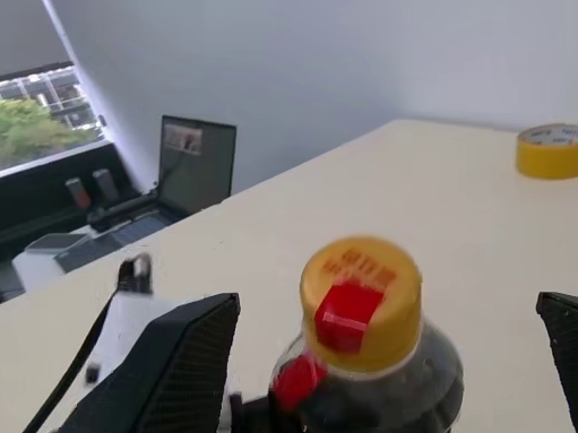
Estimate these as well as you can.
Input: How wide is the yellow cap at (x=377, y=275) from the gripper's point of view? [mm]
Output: 28 millimetres.
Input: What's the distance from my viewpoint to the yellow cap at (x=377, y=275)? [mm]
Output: 107 millimetres.
